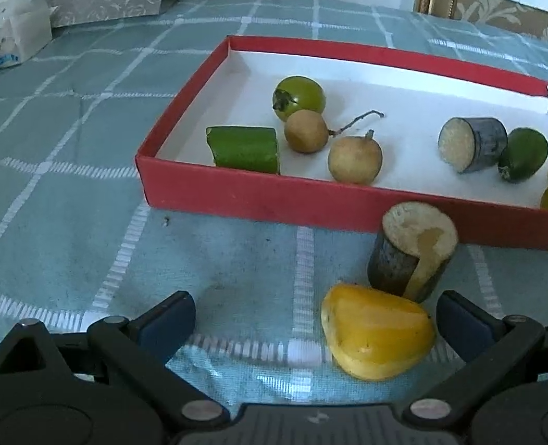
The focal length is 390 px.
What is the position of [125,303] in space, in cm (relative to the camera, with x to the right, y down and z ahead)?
(-6.6, 3.6, 16.3)

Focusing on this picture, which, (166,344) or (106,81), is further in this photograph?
(106,81)

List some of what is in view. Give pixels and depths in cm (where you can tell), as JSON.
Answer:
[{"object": "red tray", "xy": [373, 215]}, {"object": "cane stub", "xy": [412, 252], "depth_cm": 14.6}]

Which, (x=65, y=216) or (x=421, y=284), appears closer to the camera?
(x=421, y=284)

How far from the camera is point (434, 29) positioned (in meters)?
0.489

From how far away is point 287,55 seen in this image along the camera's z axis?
0.316 meters

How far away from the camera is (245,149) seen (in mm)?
193

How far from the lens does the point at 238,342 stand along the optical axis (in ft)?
0.500

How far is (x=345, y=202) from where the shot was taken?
17.8cm

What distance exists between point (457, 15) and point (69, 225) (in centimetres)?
74.6

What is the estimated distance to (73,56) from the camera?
0.383m

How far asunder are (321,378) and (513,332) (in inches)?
3.09

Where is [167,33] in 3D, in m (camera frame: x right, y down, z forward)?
(-0.135, -0.227, 0.422)

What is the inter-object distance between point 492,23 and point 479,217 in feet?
2.238

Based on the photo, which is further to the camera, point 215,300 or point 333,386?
point 215,300

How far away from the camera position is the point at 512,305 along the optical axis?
16.2 centimetres

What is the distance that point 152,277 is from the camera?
17.5 cm

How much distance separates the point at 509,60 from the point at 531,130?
29.4cm
